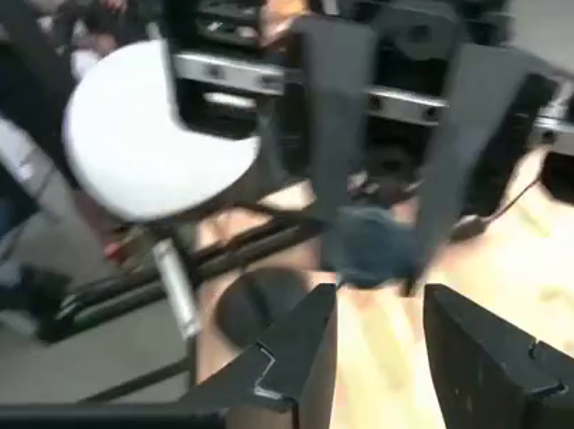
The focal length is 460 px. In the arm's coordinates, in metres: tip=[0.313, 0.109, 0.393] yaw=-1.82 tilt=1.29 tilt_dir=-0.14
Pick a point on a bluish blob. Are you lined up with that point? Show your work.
Bluish blob: pixel (369, 247)
Where the gripper would land if lowered straight down: (389, 307)
Error right in the image: about 0.000 m
Error up in the image: about 0.005 m
Image right, in the arm's axes = (cos(yaw), sin(yaw)) = (cos(-1.82), sin(-1.82)) = (-0.247, -0.969)
Image up, in the arm's axes = (-sin(yaw), cos(yaw)) = (0.969, -0.247)
Move = error right * image right + error up * image up = 0.000 * (-0.247, -0.969) + 0.005 * (0.969, -0.247) = (0.005, -0.001) m
Target = tip + move = (0.313, 0.109) + (0.005, -0.001) = (0.318, 0.108) m
Distance to move = sqrt(0.005^2 + (-0.001)^2) = 0.005 m
Lined up (within 0.02 m)? 0.005 < 0.02, so yes
